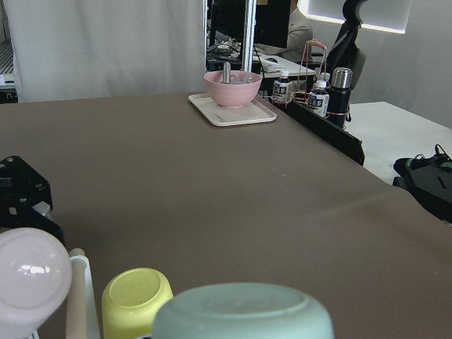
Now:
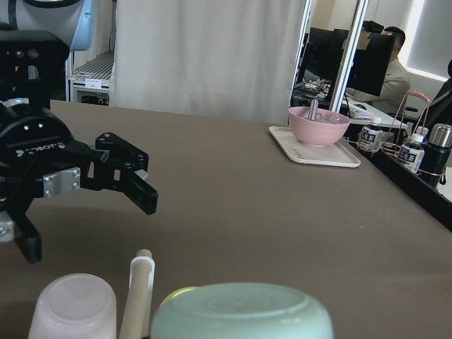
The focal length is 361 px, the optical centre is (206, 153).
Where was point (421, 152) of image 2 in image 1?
[327, 96]
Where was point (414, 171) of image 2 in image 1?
[323, 115]
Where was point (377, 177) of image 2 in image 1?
[292, 126]
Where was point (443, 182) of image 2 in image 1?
[349, 119]
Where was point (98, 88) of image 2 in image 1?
[2, 84]
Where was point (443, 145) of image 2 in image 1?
[343, 86]
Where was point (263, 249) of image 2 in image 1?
[199, 216]
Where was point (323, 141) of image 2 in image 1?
[240, 101]
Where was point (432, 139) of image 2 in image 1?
[333, 83]
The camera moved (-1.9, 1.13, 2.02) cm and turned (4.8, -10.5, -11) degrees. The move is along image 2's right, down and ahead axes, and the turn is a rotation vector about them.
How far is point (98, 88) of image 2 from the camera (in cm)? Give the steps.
In image 1: (2, 84)
Lens distortion: small
Corrected for the turn = (2, 84) rotated by (-4.8, 10.5, 11) degrees = (96, 91)
Shift in y = 91 - 88 = 3 px, too small to triangulate
Depth ≈ 193.0 cm
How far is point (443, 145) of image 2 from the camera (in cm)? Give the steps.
In image 1: (343, 86)
Lens distortion: small
Corrected for the turn = (343, 86) rotated by (-4.8, 10.5, 11) degrees = (432, 148)
Shift in x = 432 - 443 = -11 px
Pixels from centre = 432 - 206 = 226 px
Depth = (focal length * move right - pixels from centre * move ahead) / shift = (361 * (-1.9) - 226 * 2.02) / (-11) = (-685.9 - 456.52) / (-11) = -1142.42 / (-11) = 103.9 cm
